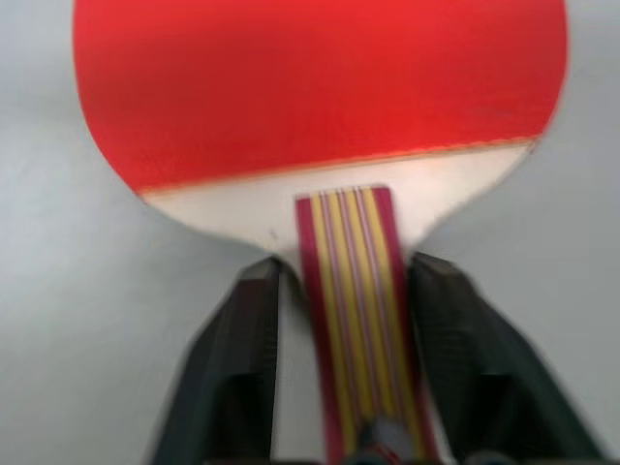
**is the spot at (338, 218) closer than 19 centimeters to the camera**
yes

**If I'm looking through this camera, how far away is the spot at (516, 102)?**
10.0 centimeters

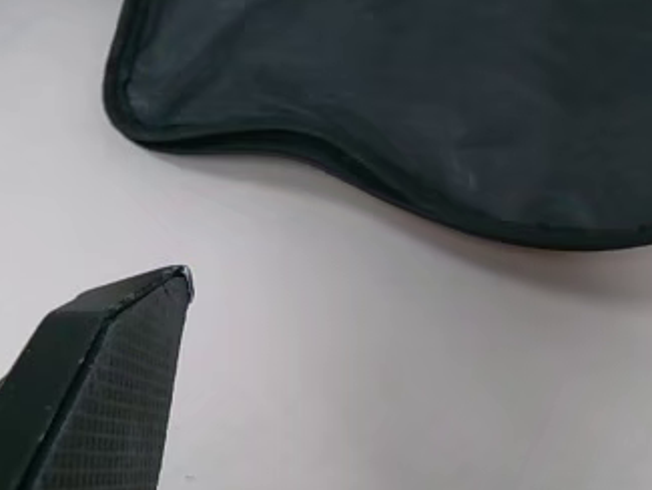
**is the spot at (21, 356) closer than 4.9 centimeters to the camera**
no

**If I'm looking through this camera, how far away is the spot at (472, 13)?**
29.4 centimeters

